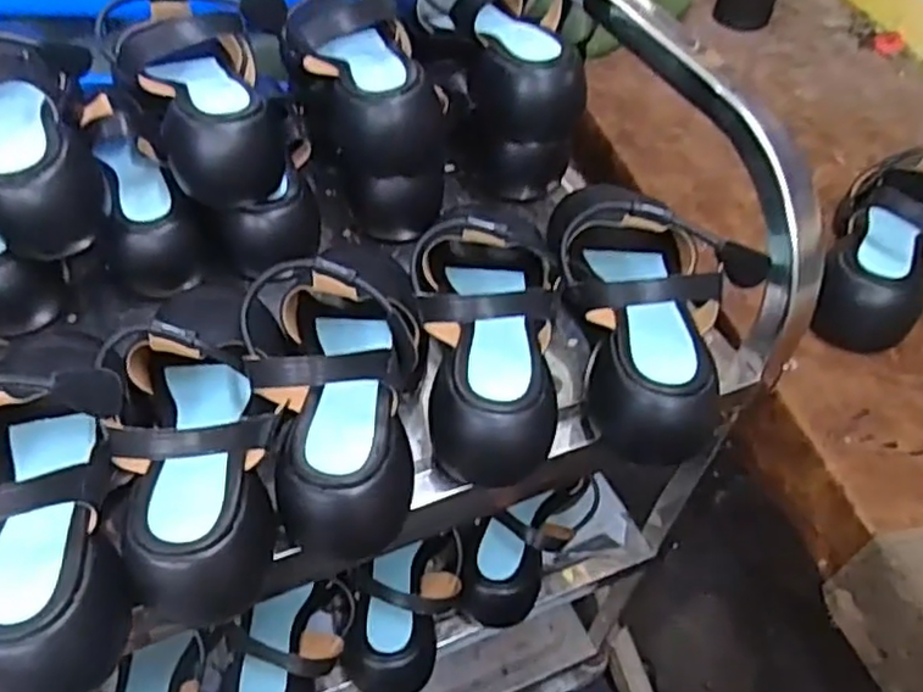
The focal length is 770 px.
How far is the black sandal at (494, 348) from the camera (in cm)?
50.3
